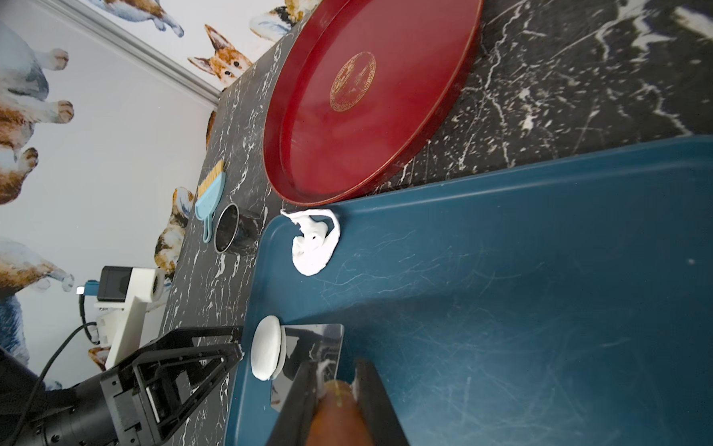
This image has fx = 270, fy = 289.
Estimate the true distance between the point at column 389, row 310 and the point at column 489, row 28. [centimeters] 22.8 centimeters
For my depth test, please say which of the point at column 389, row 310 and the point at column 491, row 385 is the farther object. the point at column 389, row 310
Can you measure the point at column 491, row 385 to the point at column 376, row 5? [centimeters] 38.9 centimeters
